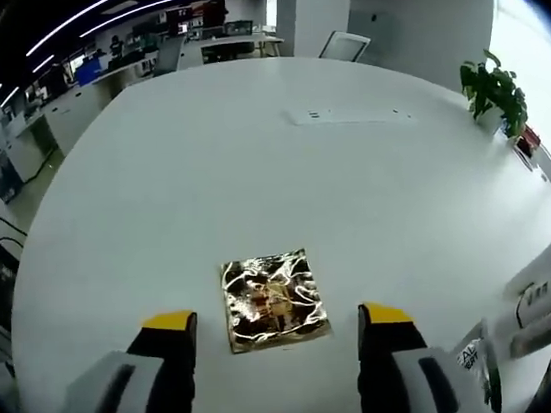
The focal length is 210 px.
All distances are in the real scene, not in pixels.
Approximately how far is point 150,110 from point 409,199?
0.48m

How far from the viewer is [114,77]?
4.859 ft

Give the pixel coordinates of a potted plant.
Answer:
(495, 92)

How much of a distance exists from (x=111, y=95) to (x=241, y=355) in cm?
263.1

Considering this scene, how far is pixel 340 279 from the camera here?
0.459ft

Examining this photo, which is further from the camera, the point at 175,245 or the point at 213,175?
the point at 213,175

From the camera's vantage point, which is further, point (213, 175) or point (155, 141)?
point (155, 141)

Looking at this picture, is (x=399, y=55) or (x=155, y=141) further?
(x=399, y=55)

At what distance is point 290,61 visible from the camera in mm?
633

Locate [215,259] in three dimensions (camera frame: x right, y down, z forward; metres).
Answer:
(-0.045, 0.039, 0.149)

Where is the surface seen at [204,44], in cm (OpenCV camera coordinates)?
(-68.4, -160.1, 153.1)

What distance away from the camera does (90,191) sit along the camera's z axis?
0.20 metres

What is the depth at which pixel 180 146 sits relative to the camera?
0.819 feet

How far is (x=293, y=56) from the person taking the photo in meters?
2.06

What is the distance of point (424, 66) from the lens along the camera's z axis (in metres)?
1.60

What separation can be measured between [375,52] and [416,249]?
3278 mm

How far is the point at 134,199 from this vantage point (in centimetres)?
18.8

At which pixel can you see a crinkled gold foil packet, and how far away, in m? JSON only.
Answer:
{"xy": [274, 299], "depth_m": 0.130}

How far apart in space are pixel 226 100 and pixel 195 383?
0.41 m
